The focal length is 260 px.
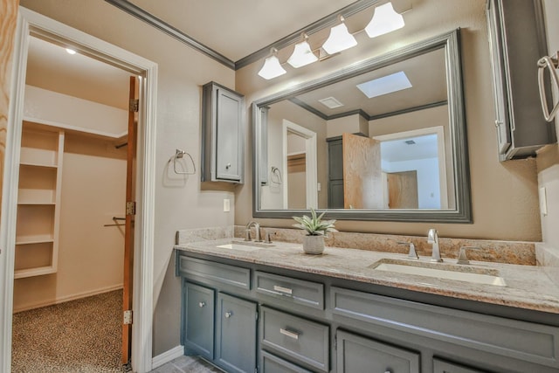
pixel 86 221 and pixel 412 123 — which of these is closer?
pixel 412 123

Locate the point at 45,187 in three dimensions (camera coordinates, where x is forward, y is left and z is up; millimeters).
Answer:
(2953, 2610, -10)

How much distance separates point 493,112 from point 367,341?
1276 millimetres

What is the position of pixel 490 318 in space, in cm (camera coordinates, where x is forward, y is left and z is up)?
(83, -66, -41)

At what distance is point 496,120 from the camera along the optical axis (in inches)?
49.0

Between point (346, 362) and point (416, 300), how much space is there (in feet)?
1.38

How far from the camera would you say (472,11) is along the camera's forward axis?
1.43 metres

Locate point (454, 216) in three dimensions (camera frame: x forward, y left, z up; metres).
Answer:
(1.42, -0.94, -0.16)

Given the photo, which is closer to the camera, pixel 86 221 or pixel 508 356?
pixel 508 356

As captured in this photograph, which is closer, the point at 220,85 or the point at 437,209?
the point at 437,209

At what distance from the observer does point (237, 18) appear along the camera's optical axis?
6.48 feet

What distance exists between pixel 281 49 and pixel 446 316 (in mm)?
2141

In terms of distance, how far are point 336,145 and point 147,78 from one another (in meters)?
1.46

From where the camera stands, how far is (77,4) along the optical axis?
161 cm

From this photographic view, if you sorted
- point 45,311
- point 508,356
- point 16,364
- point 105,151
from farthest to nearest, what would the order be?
point 105,151 → point 45,311 → point 16,364 → point 508,356

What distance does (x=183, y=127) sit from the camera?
2.13 metres

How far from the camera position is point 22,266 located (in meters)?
2.80

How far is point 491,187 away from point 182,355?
2270mm

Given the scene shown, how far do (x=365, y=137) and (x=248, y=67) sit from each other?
4.50 ft

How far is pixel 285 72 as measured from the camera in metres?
2.16

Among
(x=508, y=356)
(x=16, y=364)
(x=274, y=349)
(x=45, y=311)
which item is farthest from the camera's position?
(x=45, y=311)

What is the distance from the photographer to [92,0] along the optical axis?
1.67 metres

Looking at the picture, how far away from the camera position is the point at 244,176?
2.44 m
